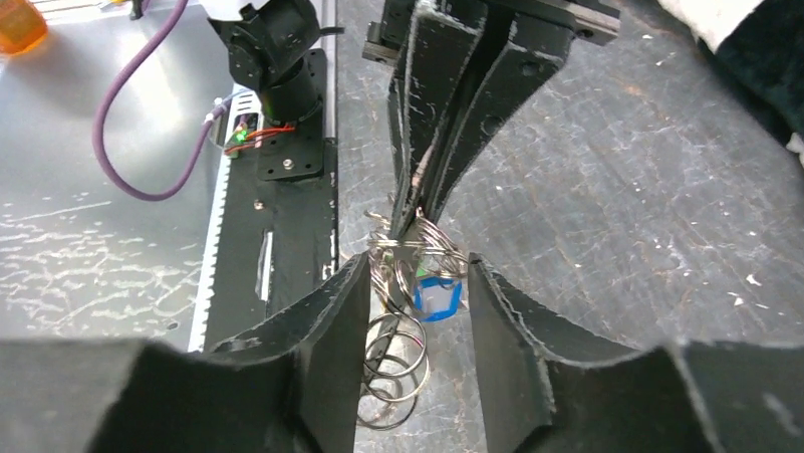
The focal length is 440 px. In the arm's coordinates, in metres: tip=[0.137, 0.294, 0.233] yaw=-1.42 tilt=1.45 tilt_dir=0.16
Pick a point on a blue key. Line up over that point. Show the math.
Blue key: at (439, 297)
Spot straight below the gripper: (429, 316)
Gap right in the picture ≈ 0.004 m
Gap up in the picture ≈ 0.007 m
Picture right, in the arm's axes = (cos(yaw), sin(yaw)) = (cos(-1.42), sin(-1.42)) = (0.150, -0.989)
Picture up, in the arm's axes = (-sin(yaw), cos(yaw)) = (0.989, 0.150)
Move = gap right · picture right + gap up · picture up = 0.004 · (0.150, -0.989) + 0.007 · (0.989, 0.150) = (0.008, -0.003) m
Goal = tip + move = (0.137, 0.294) + (0.008, -0.003) = (0.145, 0.291) m
Distance to move = √(0.008² + (-0.003)²) = 0.009 m
Lined up before moving (within 0.02 m)? 0.009 < 0.02, so yes
